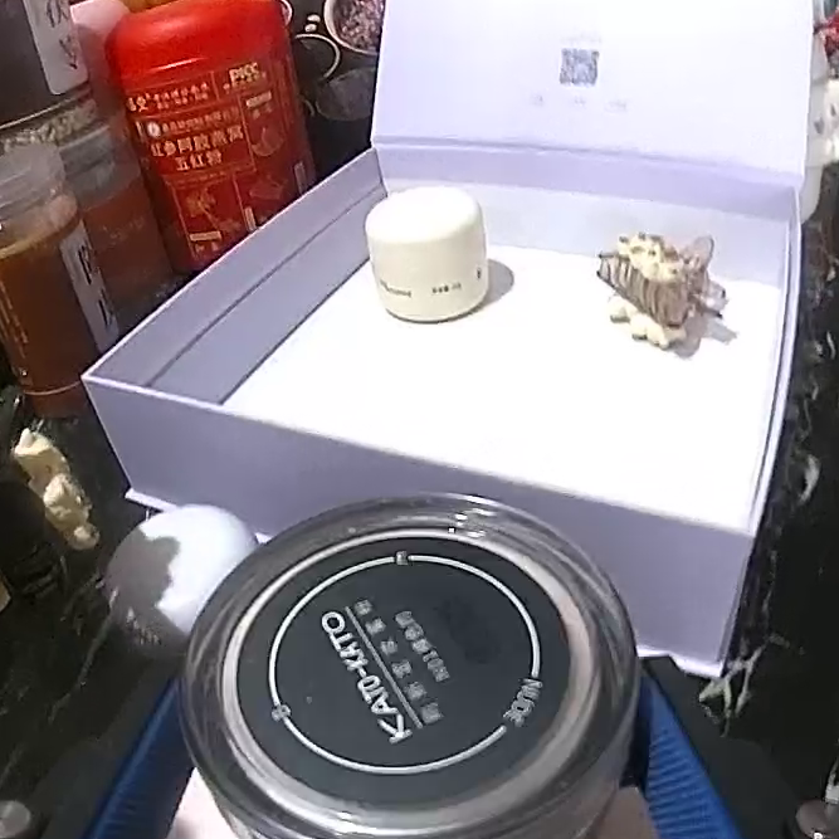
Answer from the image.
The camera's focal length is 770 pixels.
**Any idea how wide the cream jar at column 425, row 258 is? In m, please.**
I'd put it at 0.053 m.

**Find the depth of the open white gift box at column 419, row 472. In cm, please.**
20.3 cm from the camera.

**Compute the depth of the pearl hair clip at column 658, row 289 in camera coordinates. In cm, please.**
About 29.4 cm from the camera.

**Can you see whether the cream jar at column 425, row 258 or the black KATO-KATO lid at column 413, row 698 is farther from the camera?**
The cream jar, it's more distant.

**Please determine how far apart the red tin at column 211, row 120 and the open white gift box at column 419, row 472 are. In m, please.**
Somewhere around 0.259 m.

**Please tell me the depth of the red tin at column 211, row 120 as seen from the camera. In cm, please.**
It's about 36.0 cm away.

